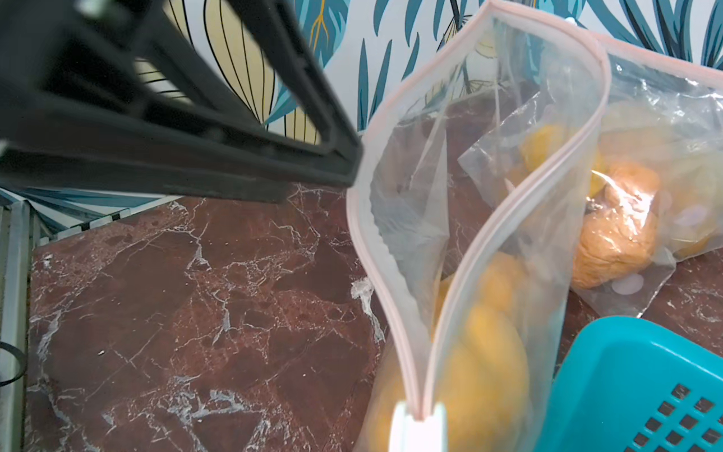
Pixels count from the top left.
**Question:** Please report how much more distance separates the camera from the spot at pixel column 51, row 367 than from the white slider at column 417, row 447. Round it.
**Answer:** 9 inches.

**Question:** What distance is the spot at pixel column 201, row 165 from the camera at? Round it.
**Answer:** 3 inches.

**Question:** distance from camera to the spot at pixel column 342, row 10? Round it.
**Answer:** 21 inches.

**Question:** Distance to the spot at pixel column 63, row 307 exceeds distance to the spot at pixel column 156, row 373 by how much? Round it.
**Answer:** 2 inches.

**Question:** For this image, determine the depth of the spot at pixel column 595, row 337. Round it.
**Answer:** 7 inches.

